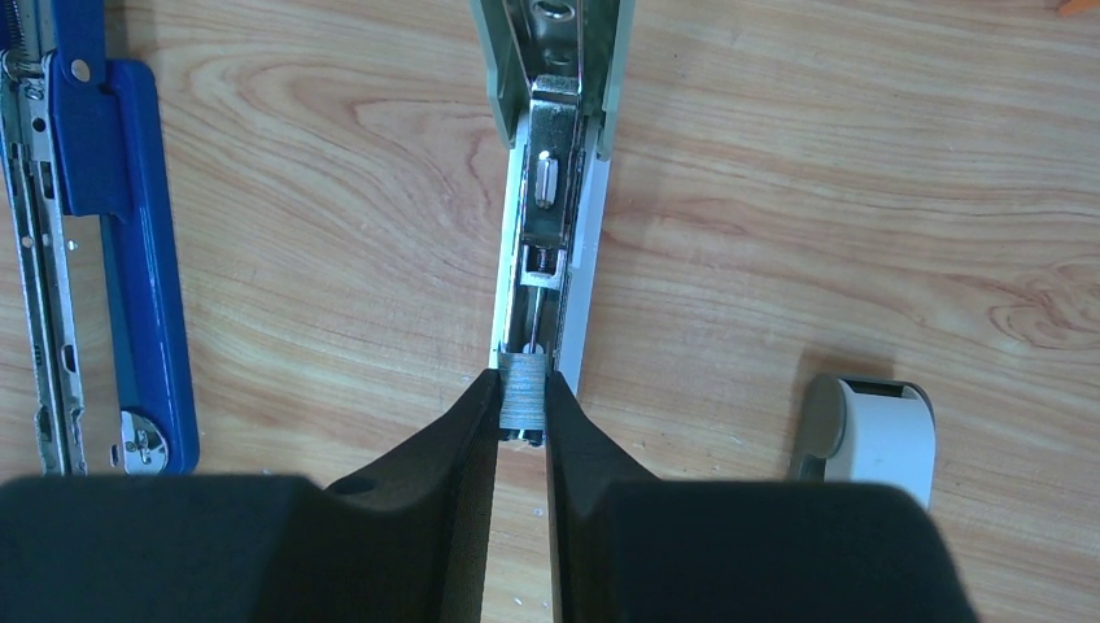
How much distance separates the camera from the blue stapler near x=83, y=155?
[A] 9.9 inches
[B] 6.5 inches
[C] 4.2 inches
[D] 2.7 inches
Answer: B
